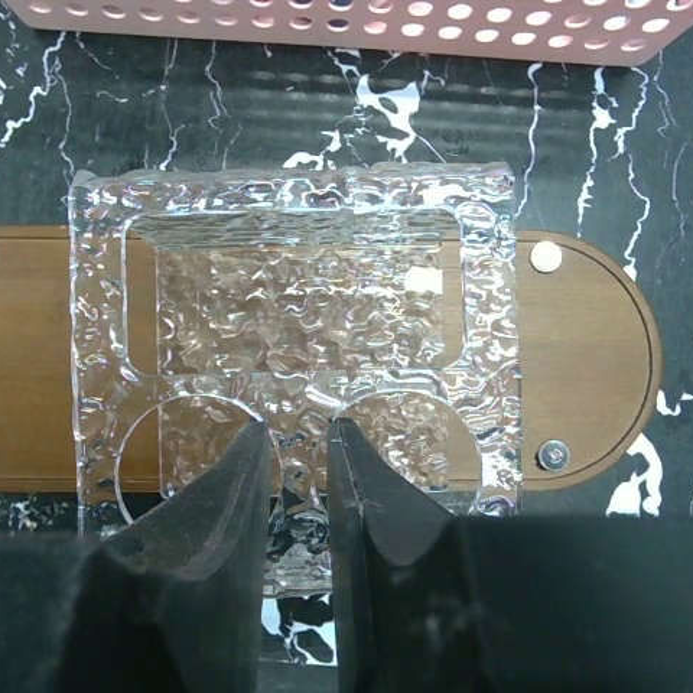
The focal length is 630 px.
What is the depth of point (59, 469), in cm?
23.3
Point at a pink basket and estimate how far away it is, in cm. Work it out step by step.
Position in the image: (598, 32)
Edges: (97, 33), (682, 33)
Span in pixels = 682 - 97 = 585 px
Physical span ≈ 23.6 cm
Depth = focal length · physical span / span in pixels = 630 · 23.6 / 585 = 25.4 cm
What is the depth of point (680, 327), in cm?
26.9
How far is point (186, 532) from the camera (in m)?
0.08
